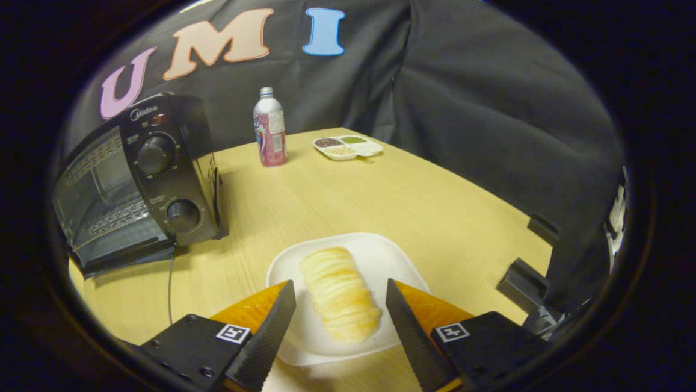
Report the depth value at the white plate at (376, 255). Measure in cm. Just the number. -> 19.6
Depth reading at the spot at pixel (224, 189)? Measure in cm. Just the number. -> 31.4
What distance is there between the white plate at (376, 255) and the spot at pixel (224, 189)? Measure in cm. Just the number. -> 29.7
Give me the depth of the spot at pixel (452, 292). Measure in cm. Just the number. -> 15.6
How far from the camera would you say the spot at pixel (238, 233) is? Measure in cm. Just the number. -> 22.1
